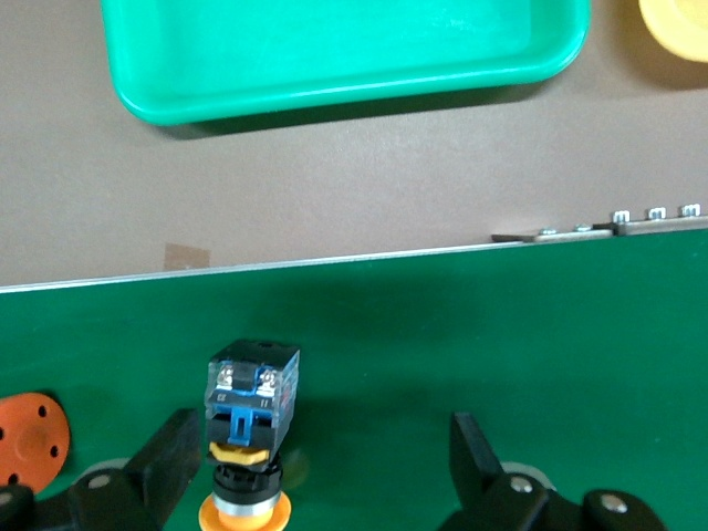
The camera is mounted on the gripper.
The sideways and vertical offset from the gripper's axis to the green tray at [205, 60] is 0.078 meters to the left and 0.171 meters up.
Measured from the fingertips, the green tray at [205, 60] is 0.216 meters away.
